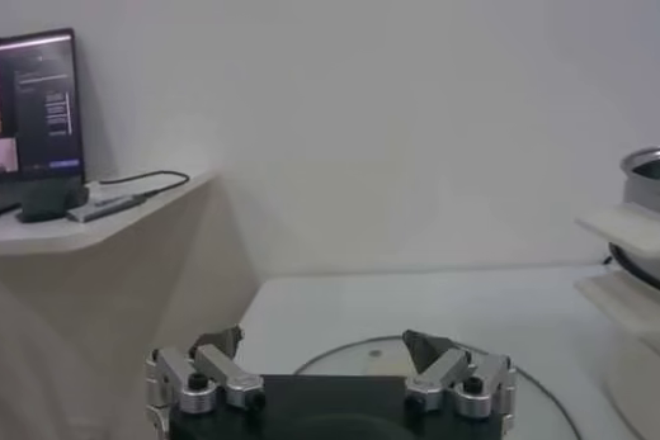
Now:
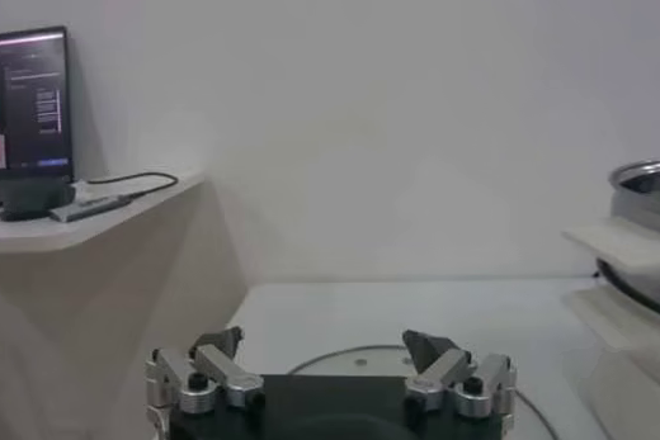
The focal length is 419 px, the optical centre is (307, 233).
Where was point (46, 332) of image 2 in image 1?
[61, 331]
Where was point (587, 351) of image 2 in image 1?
[600, 338]
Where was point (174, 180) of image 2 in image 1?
[185, 178]
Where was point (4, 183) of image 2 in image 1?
[18, 185]
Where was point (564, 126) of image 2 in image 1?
[572, 113]
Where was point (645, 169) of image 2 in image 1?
[657, 154]
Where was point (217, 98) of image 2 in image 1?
[224, 95]
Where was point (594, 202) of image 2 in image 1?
[604, 189]
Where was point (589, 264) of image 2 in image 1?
[601, 251]
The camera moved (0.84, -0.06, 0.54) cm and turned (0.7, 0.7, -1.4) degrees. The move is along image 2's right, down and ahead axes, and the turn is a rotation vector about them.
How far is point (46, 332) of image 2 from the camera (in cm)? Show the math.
Same point in image 1: (61, 331)
Lens distortion: small
Without the rotation = (61, 331) rotated by (-0.7, -0.7, 1.4) degrees = (51, 331)
Shift in x = 51 - 46 = 5 px, too small to triangulate
Estimated depth ≈ 87.1 cm
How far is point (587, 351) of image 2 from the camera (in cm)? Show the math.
Same point in image 1: (600, 338)
Lens distortion: small
Without the rotation = (600, 338) rotated by (-0.7, -0.7, 1.4) degrees = (591, 350)
Shift in x = 591 - 587 = 4 px, too small to triangulate
Estimated depth ≈ 47.0 cm
